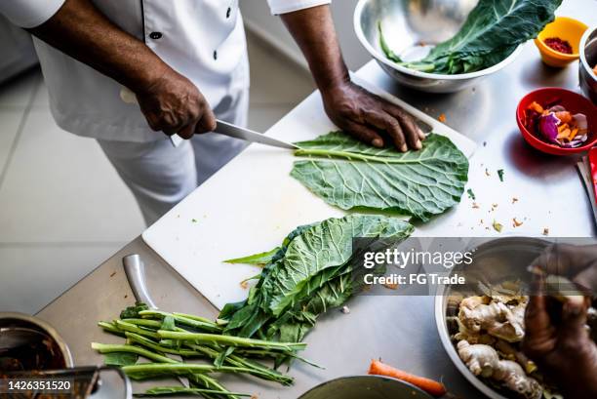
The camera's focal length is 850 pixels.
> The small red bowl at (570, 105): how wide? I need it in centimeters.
My estimate is 12.9 centimeters.
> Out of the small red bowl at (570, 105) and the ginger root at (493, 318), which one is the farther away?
Looks like the small red bowl.
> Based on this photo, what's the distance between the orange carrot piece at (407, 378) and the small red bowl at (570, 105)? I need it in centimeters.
Close to 52.2 centimeters.
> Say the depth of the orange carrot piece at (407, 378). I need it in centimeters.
About 112.0 centimeters.
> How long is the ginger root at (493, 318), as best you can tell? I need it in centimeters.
Approximately 8.5 centimeters.
